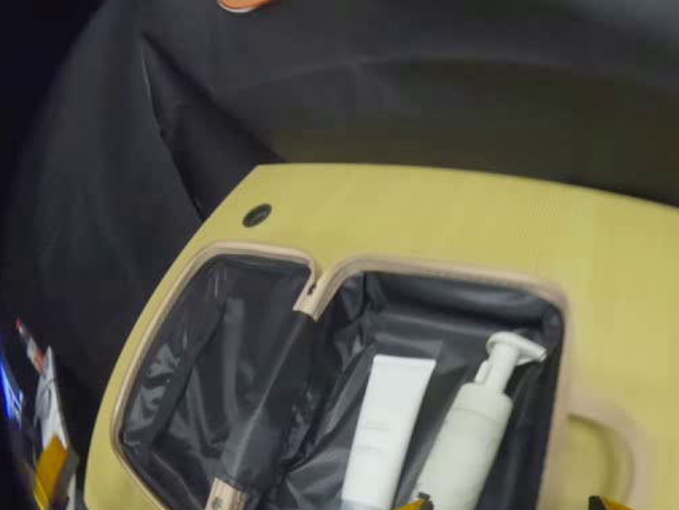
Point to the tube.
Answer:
(386, 438)

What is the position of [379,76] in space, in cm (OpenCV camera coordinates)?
(2.7, -24.1, 46.8)

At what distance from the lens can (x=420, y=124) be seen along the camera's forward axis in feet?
1.71

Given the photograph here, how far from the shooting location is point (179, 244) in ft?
2.22

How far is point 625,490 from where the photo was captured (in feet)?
0.75

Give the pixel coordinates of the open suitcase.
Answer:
[550, 420]

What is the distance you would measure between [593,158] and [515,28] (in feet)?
0.76

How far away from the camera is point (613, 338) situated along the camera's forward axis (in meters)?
0.34

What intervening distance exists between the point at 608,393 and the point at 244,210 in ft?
1.91

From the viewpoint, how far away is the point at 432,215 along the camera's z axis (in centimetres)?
54.1

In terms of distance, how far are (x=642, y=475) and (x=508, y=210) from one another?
0.40m

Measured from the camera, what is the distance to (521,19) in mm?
387

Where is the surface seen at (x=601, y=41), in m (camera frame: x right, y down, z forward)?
(0.254, -0.296, 0.359)

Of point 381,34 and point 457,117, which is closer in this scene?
point 381,34

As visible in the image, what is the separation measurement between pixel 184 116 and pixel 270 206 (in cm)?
22.6

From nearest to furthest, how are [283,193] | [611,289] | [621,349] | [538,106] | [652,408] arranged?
[652,408] → [621,349] → [611,289] → [538,106] → [283,193]

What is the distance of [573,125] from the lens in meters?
0.47

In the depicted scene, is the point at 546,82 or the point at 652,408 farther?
the point at 546,82

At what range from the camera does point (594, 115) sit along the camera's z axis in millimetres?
437
